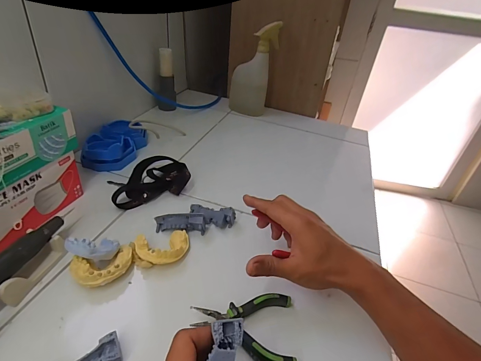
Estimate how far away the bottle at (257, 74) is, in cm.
82.1
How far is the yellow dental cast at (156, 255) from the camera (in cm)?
39.9
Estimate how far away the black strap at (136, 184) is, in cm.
52.6
